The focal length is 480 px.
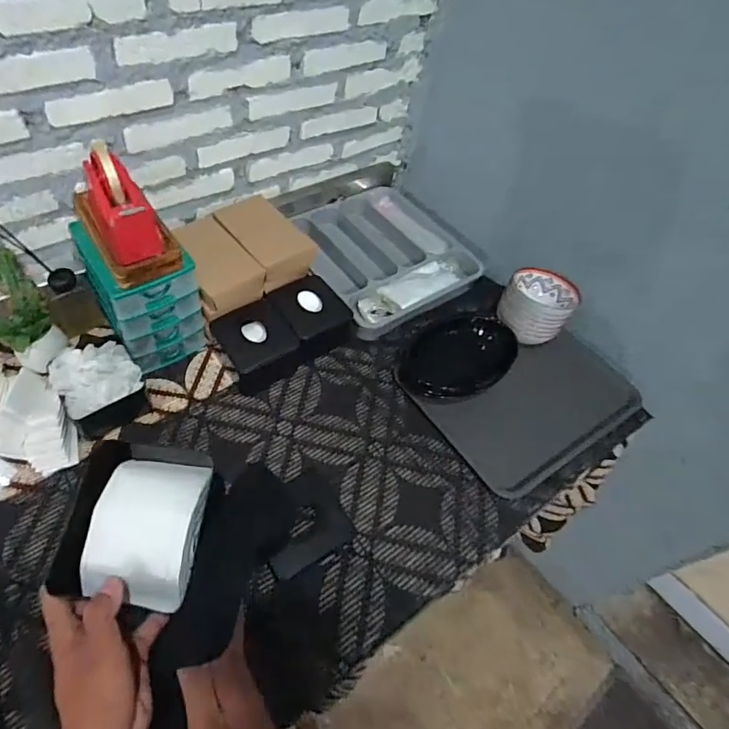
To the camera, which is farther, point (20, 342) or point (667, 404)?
point (667, 404)

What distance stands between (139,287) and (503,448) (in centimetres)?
73.3

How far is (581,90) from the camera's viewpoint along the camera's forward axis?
938 millimetres

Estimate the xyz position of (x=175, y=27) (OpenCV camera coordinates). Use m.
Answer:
(-0.284, -0.503, 0.639)

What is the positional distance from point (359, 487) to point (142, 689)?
404mm

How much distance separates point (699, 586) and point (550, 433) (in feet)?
3.292

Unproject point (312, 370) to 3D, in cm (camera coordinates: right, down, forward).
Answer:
(-10.1, 0.7, 86.6)

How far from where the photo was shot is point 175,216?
88.7cm

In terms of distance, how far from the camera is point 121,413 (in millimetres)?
735

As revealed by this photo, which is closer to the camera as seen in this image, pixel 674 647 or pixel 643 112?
pixel 643 112

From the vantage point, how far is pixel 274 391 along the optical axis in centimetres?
83.3

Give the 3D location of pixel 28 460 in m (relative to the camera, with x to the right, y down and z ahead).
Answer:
(-0.510, 0.144, 0.683)

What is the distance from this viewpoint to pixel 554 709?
1.513 m

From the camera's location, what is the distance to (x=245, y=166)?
0.913 metres

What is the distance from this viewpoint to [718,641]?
1.484 m

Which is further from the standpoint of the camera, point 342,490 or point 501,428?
point 501,428

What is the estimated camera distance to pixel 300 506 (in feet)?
2.386

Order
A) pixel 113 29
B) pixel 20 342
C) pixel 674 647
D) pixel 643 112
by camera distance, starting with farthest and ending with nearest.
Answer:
pixel 674 647 > pixel 643 112 > pixel 20 342 > pixel 113 29

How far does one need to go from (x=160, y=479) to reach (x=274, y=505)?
29.3 cm

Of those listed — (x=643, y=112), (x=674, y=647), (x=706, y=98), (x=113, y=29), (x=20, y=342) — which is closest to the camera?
(x=113, y=29)

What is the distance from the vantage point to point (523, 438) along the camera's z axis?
38.63 inches

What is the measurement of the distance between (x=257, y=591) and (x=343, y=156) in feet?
2.884

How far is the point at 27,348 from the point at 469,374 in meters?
0.762
